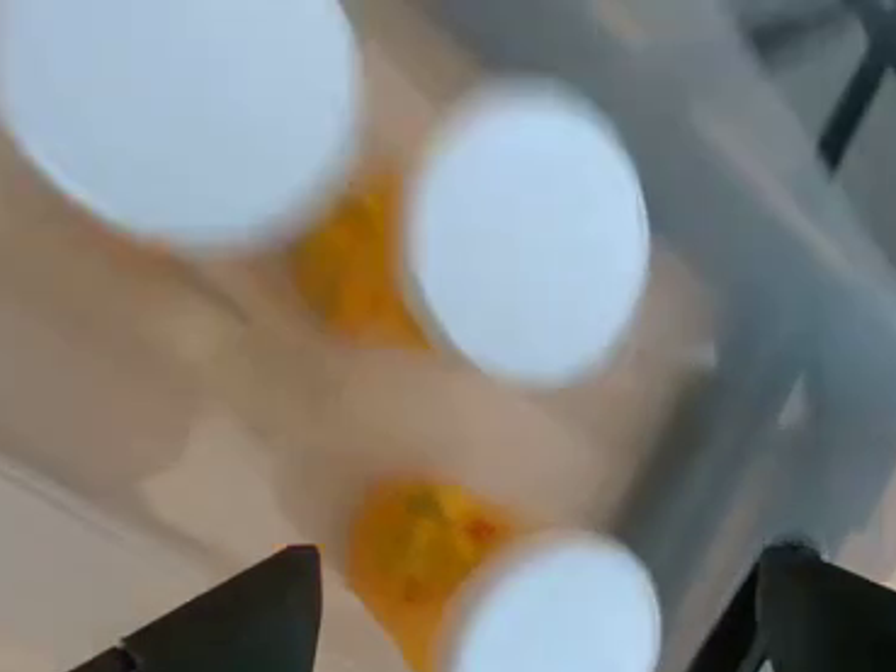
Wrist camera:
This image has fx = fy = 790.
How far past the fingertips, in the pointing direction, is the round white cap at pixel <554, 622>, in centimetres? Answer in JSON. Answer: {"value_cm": 2.3}
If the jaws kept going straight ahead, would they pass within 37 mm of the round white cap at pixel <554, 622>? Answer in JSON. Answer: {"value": true}
